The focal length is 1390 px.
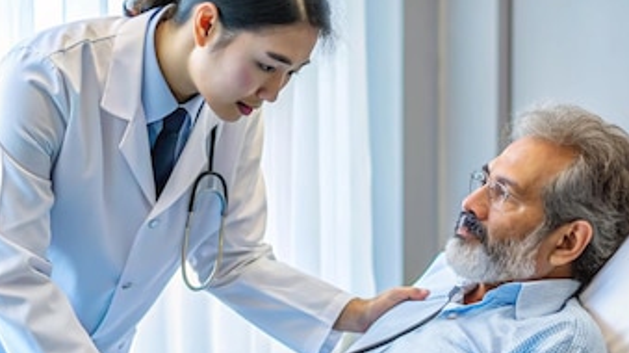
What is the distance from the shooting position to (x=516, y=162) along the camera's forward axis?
2150 mm

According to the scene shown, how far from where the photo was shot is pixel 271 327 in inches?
92.3

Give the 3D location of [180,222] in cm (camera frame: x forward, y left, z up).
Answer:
(215, 21, -7)

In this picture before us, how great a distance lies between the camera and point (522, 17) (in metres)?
3.27

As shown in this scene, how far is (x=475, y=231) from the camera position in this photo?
2146mm

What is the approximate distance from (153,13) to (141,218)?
0.31 metres

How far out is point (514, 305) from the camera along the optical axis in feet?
6.94

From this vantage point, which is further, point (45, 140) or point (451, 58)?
point (451, 58)

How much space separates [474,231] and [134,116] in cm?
55

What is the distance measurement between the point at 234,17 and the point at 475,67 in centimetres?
152

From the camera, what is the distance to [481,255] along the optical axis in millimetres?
2141

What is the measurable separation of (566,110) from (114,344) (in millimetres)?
811

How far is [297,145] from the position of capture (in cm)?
326

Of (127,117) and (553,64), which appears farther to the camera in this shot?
(553,64)

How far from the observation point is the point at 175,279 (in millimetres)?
3000

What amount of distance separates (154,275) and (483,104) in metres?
1.38

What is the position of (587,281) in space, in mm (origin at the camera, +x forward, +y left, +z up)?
(2188, -431, -166)

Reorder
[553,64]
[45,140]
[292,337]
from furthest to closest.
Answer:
[553,64]
[292,337]
[45,140]

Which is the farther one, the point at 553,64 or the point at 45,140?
the point at 553,64

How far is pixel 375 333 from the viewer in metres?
2.25

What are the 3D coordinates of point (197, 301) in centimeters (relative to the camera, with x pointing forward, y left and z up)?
(304, 26, -27)

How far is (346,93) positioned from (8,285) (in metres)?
1.60

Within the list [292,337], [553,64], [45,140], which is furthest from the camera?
[553,64]
